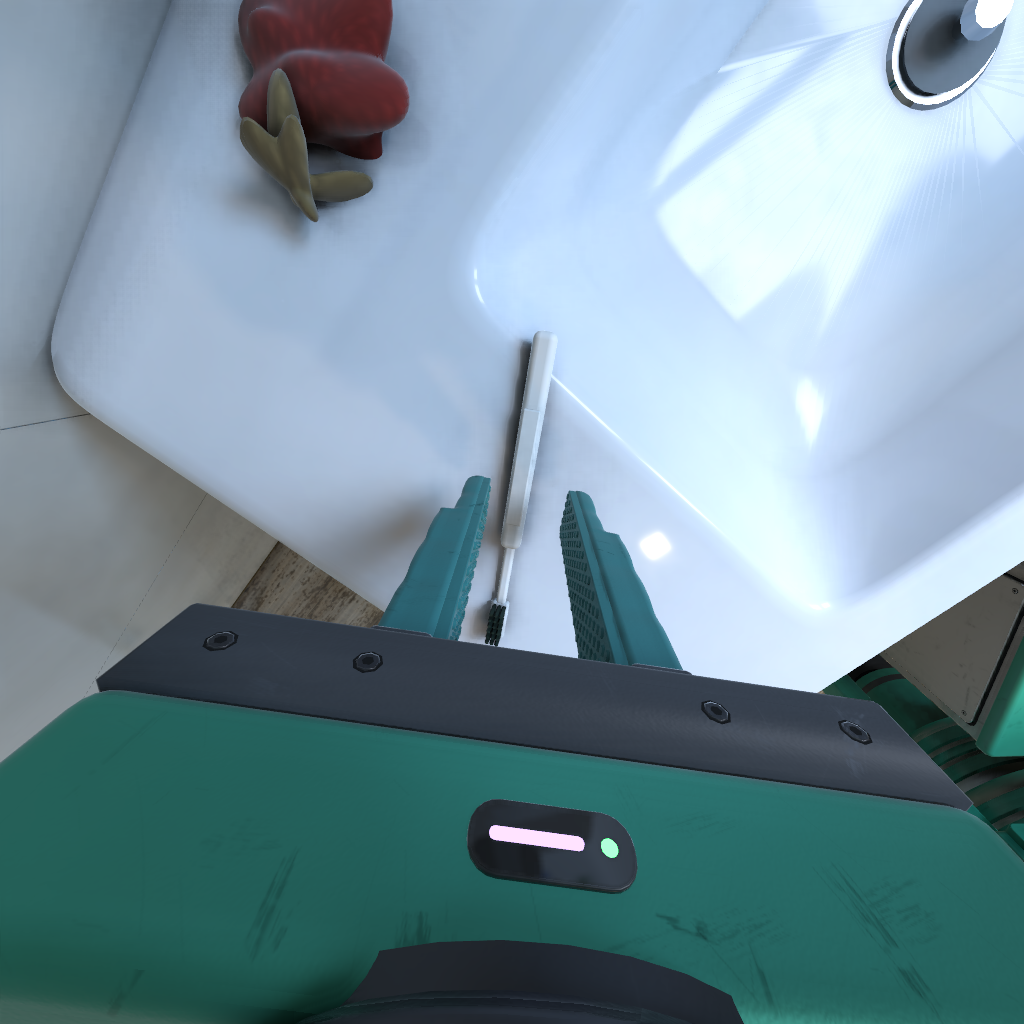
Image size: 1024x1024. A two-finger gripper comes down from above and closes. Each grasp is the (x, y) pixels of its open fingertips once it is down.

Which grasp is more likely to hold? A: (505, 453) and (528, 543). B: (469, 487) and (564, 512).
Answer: B

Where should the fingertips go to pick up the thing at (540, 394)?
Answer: [[487, 499], [546, 508]]

